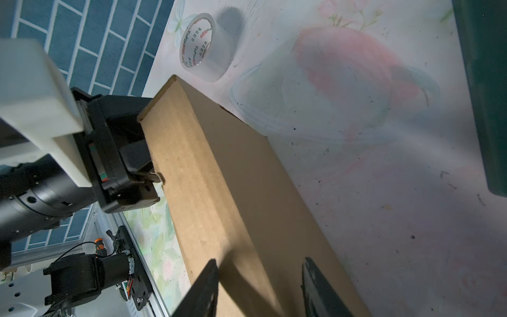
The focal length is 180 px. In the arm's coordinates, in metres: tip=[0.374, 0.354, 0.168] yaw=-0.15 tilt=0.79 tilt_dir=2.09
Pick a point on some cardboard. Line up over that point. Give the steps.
Cardboard: pixel (243, 220)
Where the gripper would land: (255, 268)
Offset right in the picture ≈ -0.007 m
Offset up in the picture ≈ 0.022 m
Picture right, in the arm's axes = (cos(yaw), sin(yaw)) = (cos(-0.15), sin(-0.15)) = (0.989, -0.149)
Picture up, in the arm's axes = (-sin(yaw), cos(yaw)) = (0.149, 0.989)
Move = offset right * picture right + offset up * picture up = -0.007 * (0.989, -0.149) + 0.022 * (0.149, 0.989) = (-0.004, 0.023) m
New position = tip + move = (0.374, 0.354) + (-0.004, 0.023) = (0.370, 0.377) m
Length of the move = sqrt((-0.004)^2 + 0.023^2) = 0.023 m
Lined up already (within 0.02 m)? 0.023 >= 0.02, so no
